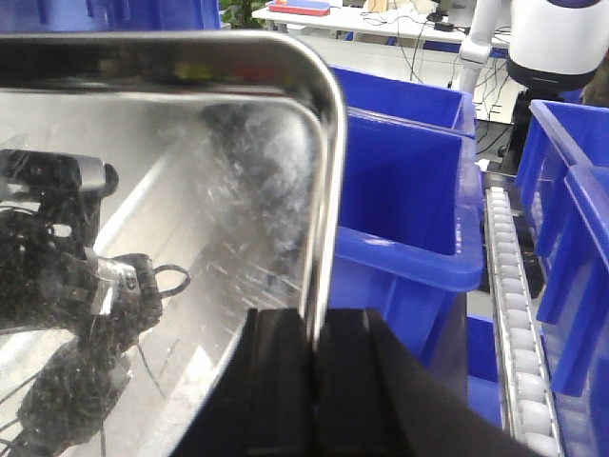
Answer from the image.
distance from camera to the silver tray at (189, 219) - 0.171 m
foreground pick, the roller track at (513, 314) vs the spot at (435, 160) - The roller track at (513, 314)
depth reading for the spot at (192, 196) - 0.174 m
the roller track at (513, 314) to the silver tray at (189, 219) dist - 0.439 m
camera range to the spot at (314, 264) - 0.139 m
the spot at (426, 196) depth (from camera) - 0.612 m
